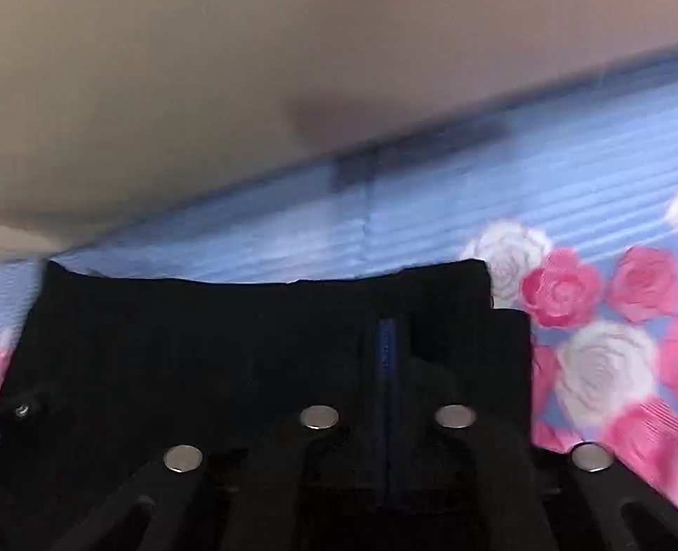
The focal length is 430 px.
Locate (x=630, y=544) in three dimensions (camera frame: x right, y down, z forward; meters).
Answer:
(0.040, 0.042, 0.045)

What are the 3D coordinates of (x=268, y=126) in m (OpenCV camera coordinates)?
(-0.032, -0.064, 0.181)

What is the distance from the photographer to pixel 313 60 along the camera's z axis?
5.42 inches

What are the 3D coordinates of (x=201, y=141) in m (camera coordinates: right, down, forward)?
(-0.064, -0.059, 0.186)

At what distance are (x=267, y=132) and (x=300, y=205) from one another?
55 millimetres

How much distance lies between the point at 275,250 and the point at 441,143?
0.102 meters

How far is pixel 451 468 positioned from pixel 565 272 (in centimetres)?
10.5

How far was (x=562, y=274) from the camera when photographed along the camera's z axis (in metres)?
0.151

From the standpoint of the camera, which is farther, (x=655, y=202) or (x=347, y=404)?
(x=655, y=202)

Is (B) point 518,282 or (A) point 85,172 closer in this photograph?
(B) point 518,282

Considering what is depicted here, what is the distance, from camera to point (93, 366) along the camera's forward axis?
207mm

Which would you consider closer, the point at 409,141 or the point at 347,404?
the point at 347,404

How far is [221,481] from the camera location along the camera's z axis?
0.077 meters

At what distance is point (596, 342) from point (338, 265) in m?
0.119

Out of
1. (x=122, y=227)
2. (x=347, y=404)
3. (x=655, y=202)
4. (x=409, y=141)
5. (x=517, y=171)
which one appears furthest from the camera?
(x=122, y=227)

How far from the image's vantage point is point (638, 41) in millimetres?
138

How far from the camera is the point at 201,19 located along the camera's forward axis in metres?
0.110

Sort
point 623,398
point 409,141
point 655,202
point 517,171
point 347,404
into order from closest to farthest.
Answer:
point 347,404 → point 623,398 → point 655,202 → point 517,171 → point 409,141

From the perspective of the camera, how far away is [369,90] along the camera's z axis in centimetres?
16.3

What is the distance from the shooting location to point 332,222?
21.8 cm

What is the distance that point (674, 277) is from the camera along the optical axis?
12.5 centimetres

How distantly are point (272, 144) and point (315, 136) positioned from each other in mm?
21

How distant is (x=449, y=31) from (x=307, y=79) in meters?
0.054
